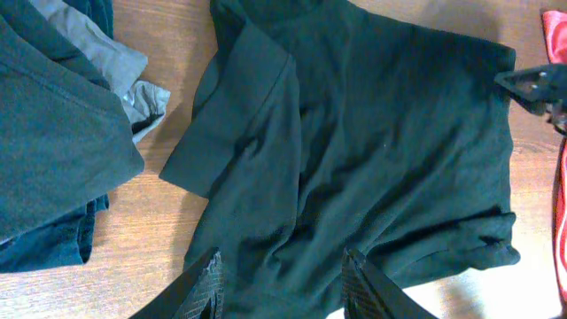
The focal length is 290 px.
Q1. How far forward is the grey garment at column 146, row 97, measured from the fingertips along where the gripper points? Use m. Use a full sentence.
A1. The fingertips would draw even with the grey garment at column 146, row 97 after a forward move of 0.215 meters.

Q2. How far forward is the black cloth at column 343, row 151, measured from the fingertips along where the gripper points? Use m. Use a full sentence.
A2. The fingertips would draw even with the black cloth at column 343, row 151 after a forward move of 0.276 meters.

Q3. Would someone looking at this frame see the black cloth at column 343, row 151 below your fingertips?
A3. No.

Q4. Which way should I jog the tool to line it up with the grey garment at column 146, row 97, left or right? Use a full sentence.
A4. From the hand's current position, the grey garment at column 146, row 97 is to the left.

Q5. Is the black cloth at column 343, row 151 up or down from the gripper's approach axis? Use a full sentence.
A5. In the gripper's frame, pointing straight at the black cloth at column 343, row 151 requires the gripper to move down.

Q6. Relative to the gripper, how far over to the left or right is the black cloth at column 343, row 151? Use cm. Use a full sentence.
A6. The sideways correction needed to align the end effector with the black cloth at column 343, row 151 is 7.7 centimeters to the right.

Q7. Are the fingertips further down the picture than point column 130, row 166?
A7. Yes.

